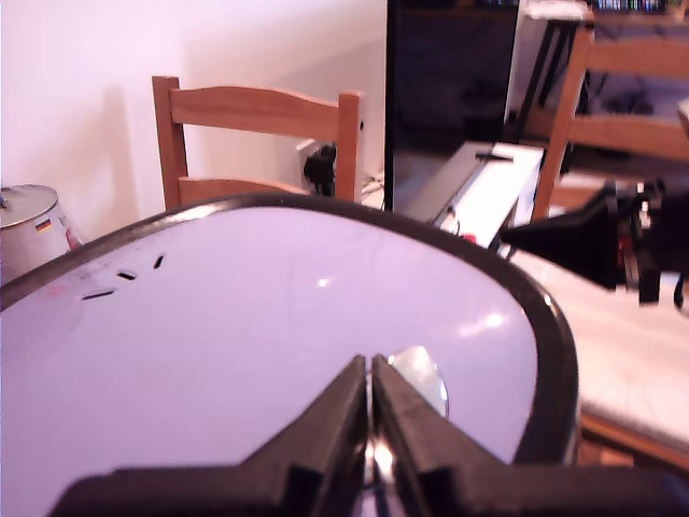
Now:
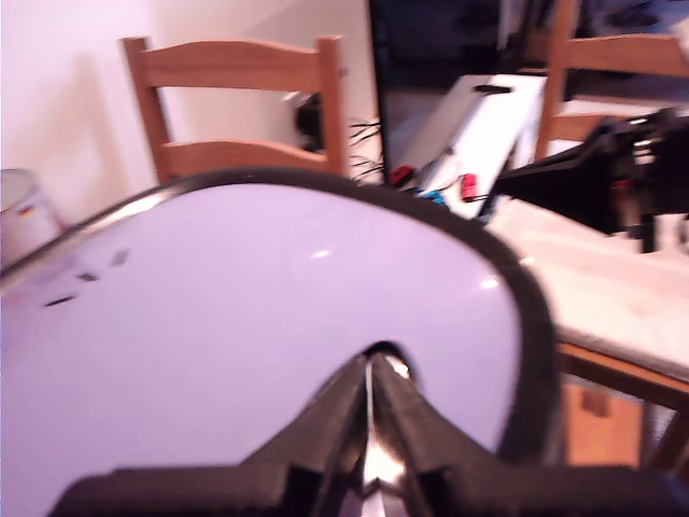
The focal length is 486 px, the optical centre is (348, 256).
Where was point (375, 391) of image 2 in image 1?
on the gripper
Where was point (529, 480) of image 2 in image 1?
on the gripper
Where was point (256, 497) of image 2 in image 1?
on the gripper
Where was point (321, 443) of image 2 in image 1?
on the gripper
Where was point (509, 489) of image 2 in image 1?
on the gripper
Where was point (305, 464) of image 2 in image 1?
on the gripper
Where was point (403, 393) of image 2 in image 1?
on the gripper
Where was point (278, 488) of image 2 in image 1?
on the gripper
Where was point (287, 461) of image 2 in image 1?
on the gripper
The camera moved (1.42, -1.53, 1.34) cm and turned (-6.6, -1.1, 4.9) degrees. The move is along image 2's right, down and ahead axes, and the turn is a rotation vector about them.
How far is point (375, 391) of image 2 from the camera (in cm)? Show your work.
Same point in image 1: it moves with the camera, so can't triangulate
Estimated depth ≈ 11.3 cm
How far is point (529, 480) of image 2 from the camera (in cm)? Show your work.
Same point in image 1: it moves with the camera, so can't triangulate
Estimated depth ≈ 5.4 cm
